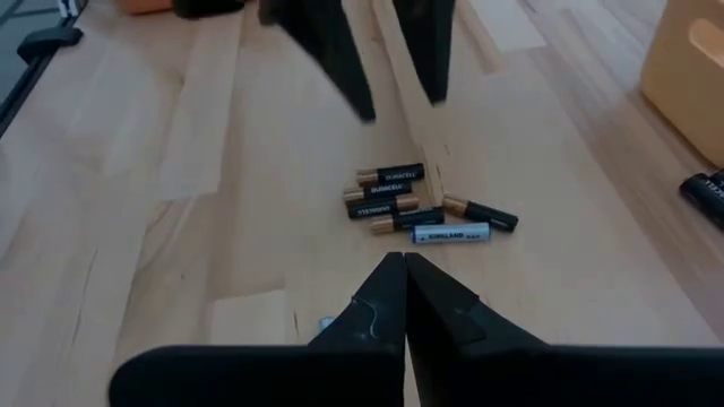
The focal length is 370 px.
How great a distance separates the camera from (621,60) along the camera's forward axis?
0.29 metres

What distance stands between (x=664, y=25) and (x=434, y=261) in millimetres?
209

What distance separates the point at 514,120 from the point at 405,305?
8.79 inches

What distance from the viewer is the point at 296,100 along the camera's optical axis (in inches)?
11.77

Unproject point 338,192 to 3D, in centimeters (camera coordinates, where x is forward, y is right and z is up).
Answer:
(24.1, -1.7, 0.9)

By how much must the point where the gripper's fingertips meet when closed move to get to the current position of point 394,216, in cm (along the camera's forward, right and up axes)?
(10.8, 0.7, 1.3)

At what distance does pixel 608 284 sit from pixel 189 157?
0.917ft

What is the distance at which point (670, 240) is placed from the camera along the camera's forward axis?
0.20 m

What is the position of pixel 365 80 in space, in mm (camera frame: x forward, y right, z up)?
(180, 1, 61)

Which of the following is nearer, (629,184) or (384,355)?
(384,355)

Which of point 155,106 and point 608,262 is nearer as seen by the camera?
point 608,262

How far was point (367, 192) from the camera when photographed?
9.00 inches

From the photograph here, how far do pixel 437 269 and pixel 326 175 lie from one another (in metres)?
0.17

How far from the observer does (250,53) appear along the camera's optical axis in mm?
345

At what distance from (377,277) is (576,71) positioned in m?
0.29

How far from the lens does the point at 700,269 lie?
0.19m

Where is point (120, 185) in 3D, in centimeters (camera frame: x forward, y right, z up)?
(26.2, -17.5, 1.5)

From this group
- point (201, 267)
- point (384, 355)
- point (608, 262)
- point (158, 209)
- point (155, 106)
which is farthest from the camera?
point (155, 106)

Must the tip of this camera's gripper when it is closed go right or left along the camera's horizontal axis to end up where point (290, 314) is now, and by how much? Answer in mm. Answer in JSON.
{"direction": "left", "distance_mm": 50}

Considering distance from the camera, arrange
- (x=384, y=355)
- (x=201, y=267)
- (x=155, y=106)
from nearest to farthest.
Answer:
(x=384, y=355) < (x=201, y=267) < (x=155, y=106)

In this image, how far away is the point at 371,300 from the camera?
2.92 inches

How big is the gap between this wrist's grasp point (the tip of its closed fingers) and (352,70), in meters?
0.11

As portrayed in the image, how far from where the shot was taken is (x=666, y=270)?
0.628ft

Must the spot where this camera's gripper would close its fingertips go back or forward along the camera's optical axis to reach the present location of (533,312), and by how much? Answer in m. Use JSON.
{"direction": "forward", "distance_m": 0.076}

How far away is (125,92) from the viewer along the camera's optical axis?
32.8cm

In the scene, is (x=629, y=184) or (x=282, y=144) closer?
(x=629, y=184)

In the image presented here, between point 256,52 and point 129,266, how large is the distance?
222mm
